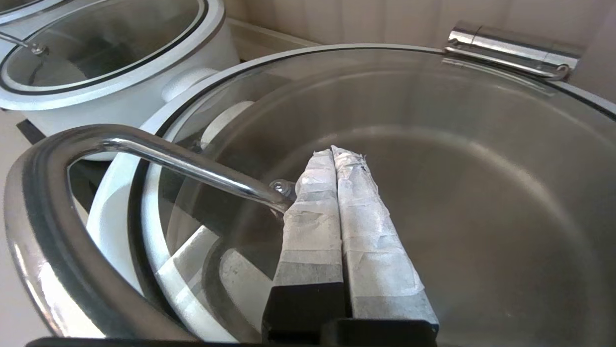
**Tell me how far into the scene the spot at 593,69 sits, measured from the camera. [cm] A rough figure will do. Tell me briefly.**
In camera coordinates, the spot at 593,69 has a depth of 30 centimeters.

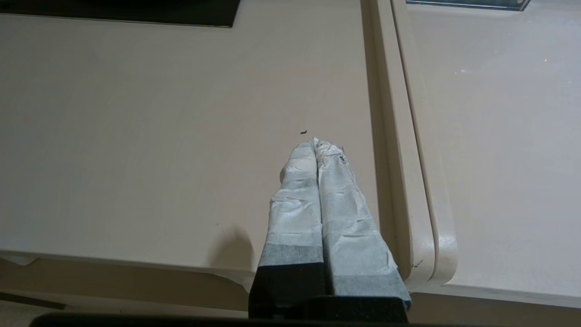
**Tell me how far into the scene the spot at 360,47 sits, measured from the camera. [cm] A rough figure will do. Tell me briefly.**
In camera coordinates, the spot at 360,47 has a depth of 32 centimeters.

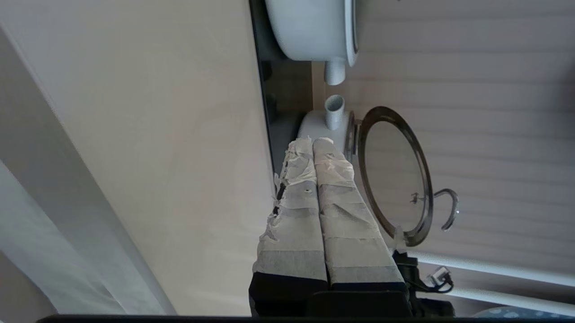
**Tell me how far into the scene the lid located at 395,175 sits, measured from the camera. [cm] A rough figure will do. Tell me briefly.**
In camera coordinates, the lid located at 395,175 has a depth of 95 centimeters.

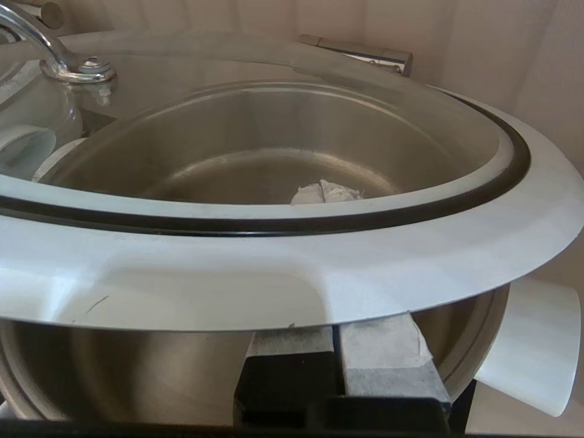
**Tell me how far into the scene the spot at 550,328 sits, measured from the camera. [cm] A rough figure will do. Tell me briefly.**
In camera coordinates, the spot at 550,328 has a depth of 19 centimeters.

